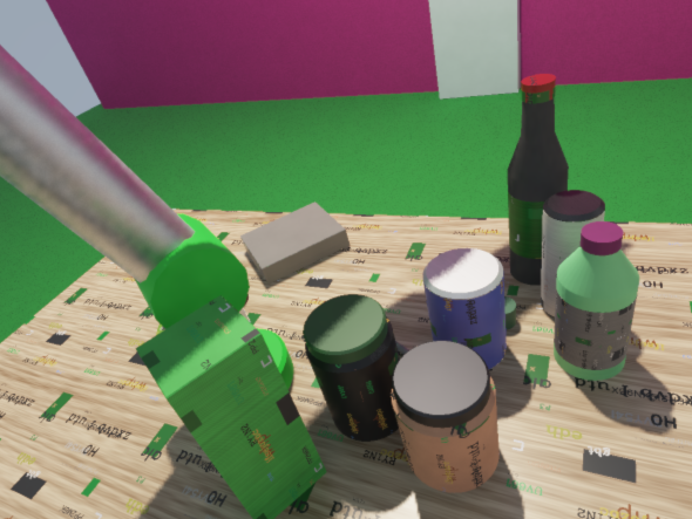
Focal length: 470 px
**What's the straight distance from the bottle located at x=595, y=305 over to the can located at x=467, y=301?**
0.102 metres

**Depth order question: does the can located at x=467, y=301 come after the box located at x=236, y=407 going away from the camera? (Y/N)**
Y

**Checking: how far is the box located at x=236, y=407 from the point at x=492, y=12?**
2.691 metres

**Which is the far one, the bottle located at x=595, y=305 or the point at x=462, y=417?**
The bottle located at x=595, y=305

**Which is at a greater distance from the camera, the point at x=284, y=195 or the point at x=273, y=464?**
The point at x=284, y=195

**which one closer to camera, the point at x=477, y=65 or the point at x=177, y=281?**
The point at x=177, y=281

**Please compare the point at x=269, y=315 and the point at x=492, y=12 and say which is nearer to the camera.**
The point at x=269, y=315

